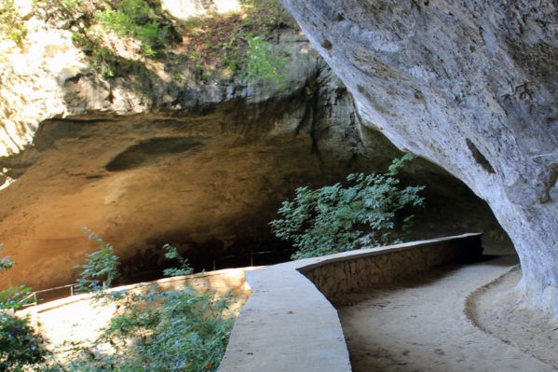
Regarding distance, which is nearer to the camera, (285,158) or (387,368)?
(387,368)

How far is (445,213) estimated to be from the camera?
650 inches

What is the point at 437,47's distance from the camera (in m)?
4.94

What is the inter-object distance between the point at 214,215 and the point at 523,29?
12507mm

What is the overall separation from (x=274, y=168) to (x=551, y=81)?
10773 millimetres

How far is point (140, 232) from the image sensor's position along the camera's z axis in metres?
15.0

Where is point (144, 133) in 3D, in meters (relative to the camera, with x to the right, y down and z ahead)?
(-2.73, -1.05, 12.20)

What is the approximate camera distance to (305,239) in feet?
35.0

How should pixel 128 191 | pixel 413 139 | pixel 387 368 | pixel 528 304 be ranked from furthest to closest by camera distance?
1. pixel 128 191
2. pixel 413 139
3. pixel 528 304
4. pixel 387 368

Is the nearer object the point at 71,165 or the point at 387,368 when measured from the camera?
the point at 387,368

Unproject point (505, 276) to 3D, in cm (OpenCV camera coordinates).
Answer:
(376, 150, 936)

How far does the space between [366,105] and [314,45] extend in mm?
1460

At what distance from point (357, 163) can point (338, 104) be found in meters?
1.91

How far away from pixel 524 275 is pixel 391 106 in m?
2.68

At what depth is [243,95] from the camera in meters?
12.4

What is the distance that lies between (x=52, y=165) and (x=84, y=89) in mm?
1782

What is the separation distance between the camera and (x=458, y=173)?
8.39 metres

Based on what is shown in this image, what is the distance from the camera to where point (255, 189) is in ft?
50.0

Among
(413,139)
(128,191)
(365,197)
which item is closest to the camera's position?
(413,139)

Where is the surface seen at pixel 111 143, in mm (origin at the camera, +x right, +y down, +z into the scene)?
(-3379, -845, 12091)

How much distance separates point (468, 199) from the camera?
15757 millimetres

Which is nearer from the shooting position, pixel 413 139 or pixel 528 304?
pixel 528 304

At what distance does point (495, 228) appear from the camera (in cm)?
1595
